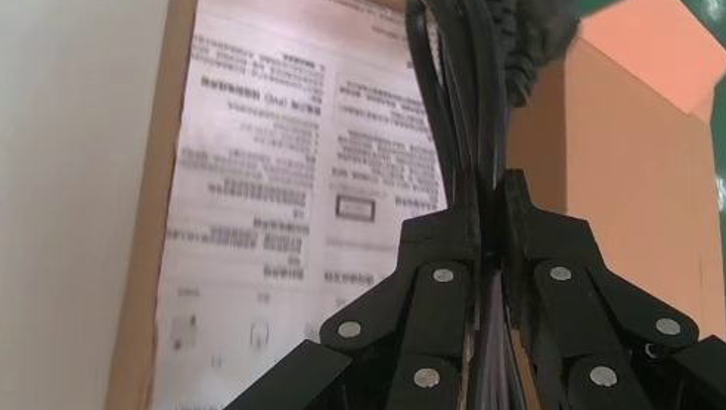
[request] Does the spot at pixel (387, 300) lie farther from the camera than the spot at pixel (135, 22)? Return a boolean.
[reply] False
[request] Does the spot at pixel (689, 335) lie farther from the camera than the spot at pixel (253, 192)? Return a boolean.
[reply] False
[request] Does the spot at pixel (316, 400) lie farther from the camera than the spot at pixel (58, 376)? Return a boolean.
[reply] False
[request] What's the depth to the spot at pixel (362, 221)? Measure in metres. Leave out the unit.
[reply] 0.324
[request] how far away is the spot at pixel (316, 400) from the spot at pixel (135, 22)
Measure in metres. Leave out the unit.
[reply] 0.240
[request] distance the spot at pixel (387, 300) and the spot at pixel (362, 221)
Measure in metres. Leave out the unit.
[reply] 0.214
